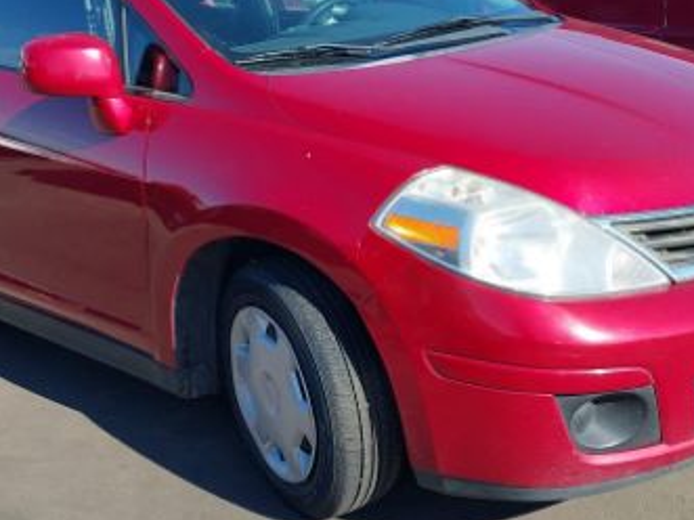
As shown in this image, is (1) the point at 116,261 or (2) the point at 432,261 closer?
(2) the point at 432,261

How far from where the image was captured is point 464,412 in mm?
2802

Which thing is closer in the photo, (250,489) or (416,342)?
(416,342)

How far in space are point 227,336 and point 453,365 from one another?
82 cm

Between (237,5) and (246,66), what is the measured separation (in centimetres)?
40

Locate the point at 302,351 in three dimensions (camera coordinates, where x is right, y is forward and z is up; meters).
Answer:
(-0.11, 3.02, -0.23)

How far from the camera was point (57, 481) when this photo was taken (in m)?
3.63

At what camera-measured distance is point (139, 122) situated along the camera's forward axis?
11.2ft

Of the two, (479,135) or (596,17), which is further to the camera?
(596,17)

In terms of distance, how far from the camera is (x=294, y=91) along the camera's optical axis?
317cm

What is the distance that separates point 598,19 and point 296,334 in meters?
4.71

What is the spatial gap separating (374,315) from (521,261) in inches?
14.5

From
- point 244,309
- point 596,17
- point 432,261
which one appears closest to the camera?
point 432,261

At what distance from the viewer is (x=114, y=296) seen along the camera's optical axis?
363cm

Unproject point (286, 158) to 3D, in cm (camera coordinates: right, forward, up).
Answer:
(-15, 302, 25)

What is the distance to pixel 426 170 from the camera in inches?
112

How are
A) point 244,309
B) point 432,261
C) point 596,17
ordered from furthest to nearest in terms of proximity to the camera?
point 596,17, point 244,309, point 432,261

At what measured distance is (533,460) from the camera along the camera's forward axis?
2812mm

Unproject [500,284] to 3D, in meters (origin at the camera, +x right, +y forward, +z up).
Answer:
(0.34, 2.71, -0.05)

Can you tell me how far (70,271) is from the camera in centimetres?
379

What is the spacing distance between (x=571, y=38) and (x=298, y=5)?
857 mm

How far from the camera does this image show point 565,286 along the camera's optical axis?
2.71 meters

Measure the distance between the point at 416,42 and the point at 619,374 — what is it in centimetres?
132
